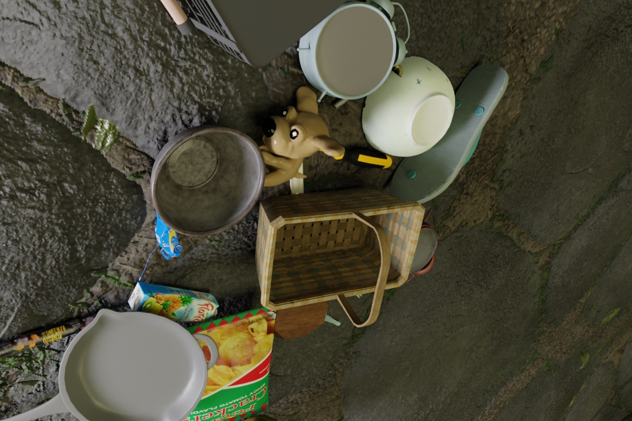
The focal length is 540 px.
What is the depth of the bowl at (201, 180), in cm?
66.7
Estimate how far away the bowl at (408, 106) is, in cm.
80.7
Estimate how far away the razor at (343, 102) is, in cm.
75.8
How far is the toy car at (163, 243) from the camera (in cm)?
69.9
